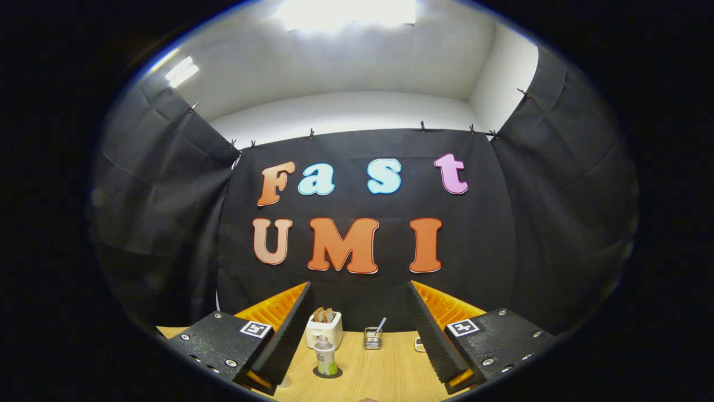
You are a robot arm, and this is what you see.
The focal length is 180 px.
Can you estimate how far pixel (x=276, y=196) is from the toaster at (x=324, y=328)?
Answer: 85.7 centimetres
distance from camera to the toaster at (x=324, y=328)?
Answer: 49.2 centimetres
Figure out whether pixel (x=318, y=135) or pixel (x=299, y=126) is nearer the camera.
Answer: pixel (x=318, y=135)
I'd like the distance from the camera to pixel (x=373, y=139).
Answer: 111.4 centimetres
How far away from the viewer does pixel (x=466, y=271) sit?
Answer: 68.7 centimetres
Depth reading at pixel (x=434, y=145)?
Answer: 103.1 centimetres
